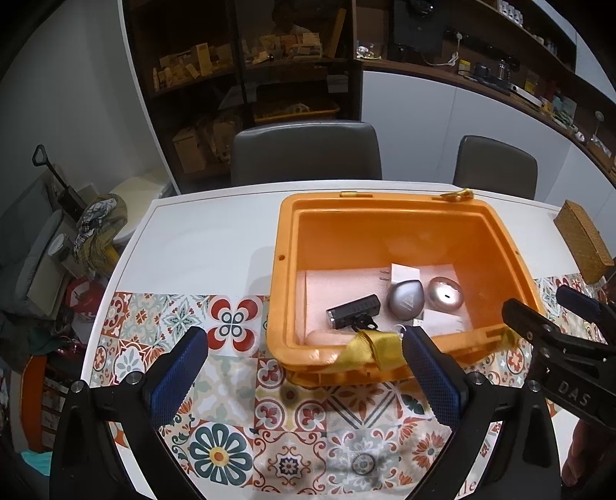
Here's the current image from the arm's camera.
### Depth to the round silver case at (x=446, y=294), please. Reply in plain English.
Seen from the camera, the round silver case at (x=446, y=294) lies at a depth of 29.3 cm.

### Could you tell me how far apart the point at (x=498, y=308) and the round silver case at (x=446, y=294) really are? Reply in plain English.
The 3D distance between the point at (x=498, y=308) and the round silver case at (x=446, y=294) comes to 8.3 cm.

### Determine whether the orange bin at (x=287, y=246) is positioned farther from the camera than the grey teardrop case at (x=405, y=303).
Nope.

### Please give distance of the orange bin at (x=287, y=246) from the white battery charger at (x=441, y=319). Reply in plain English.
A string stretched from the orange bin at (x=287, y=246) to the white battery charger at (x=441, y=319) would measure 23.1 cm.

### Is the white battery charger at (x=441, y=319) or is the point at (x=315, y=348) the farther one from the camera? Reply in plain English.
Between the white battery charger at (x=441, y=319) and the point at (x=315, y=348), the one lying at greater depth is the white battery charger at (x=441, y=319).

